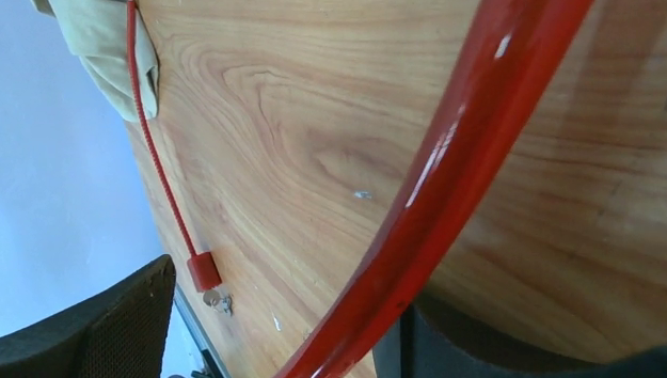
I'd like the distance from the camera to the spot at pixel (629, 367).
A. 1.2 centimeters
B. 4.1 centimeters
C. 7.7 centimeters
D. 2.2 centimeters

B

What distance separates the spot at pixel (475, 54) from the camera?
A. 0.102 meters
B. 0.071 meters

B

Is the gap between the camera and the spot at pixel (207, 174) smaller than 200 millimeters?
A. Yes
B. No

B

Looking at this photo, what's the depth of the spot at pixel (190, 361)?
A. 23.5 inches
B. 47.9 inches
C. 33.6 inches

C

